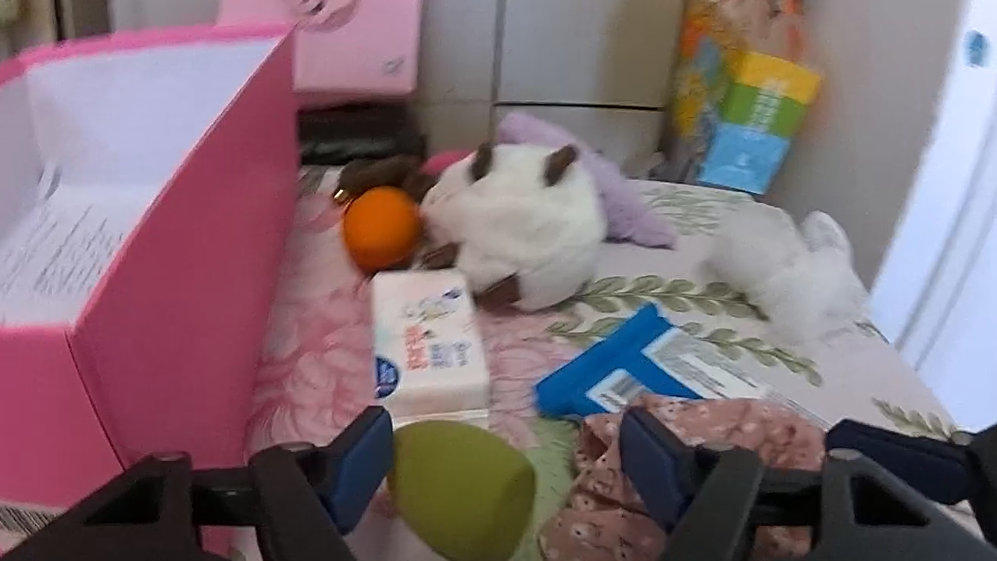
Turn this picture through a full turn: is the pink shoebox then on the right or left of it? left
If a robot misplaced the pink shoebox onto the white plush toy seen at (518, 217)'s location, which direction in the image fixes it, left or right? left
